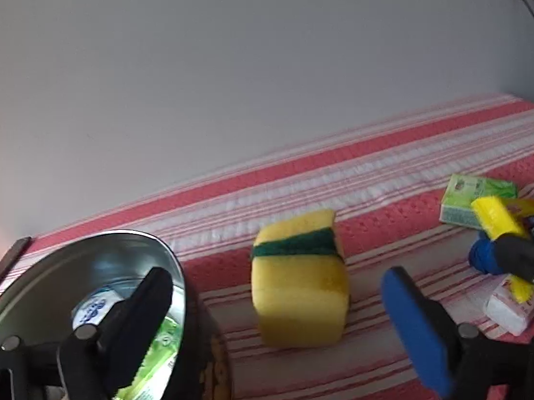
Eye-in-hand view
<question>How wide is the sponge from the gripper's point of view?</question>
<answer>46 millimeters</answer>
<question>the round metal tin vs the sponge, which is further away</question>
<answer>The round metal tin</answer>
<question>For this image, determine the depth of the cracker packet.</question>
<answer>107 millimeters</answer>
